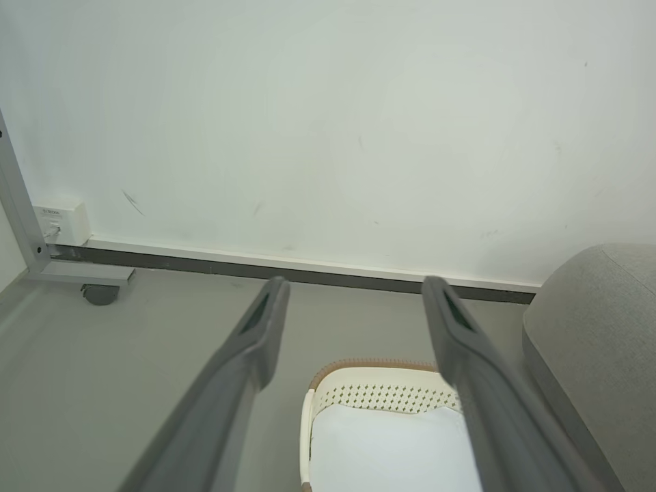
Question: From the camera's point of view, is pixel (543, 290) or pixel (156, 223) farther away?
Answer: pixel (156, 223)

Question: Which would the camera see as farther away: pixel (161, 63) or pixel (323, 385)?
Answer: pixel (161, 63)

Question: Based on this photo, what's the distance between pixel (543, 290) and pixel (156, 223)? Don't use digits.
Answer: eighty-five centimetres

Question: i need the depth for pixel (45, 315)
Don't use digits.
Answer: sixty-eight centimetres

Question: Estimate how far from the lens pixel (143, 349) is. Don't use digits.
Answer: sixty-four centimetres

